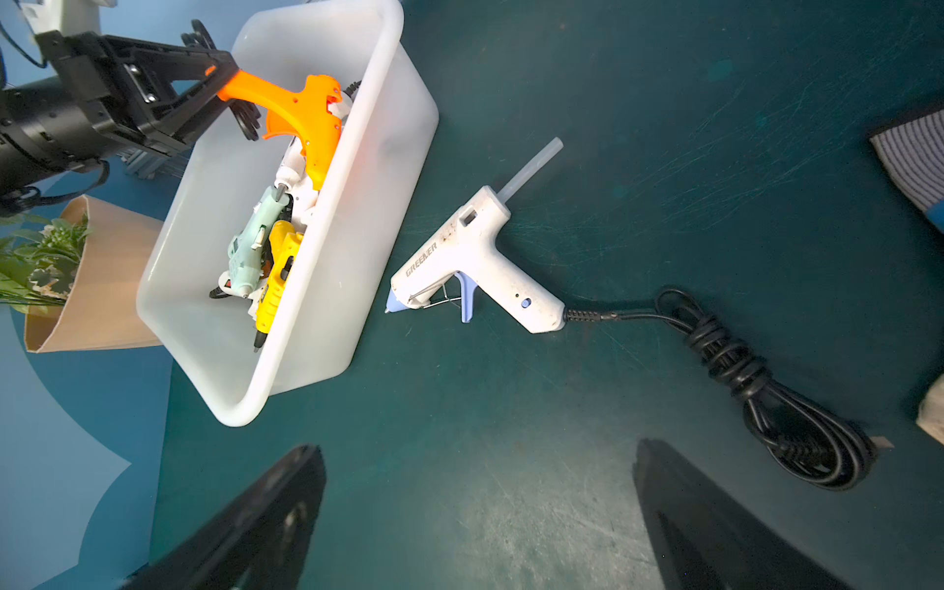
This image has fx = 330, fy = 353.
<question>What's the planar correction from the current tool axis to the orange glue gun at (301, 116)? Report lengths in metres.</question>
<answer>left 0.176m, up 0.076m</answer>
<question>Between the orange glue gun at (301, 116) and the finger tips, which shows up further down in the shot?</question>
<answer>the finger tips</answer>
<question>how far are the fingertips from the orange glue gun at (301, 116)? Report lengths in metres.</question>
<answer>0.359m</answer>
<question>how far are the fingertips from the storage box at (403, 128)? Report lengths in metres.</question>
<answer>0.339m</answer>
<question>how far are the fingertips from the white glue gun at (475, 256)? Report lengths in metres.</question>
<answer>0.230m</answer>
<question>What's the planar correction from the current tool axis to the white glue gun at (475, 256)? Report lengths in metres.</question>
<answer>right 0.001m, down 0.034m</answer>
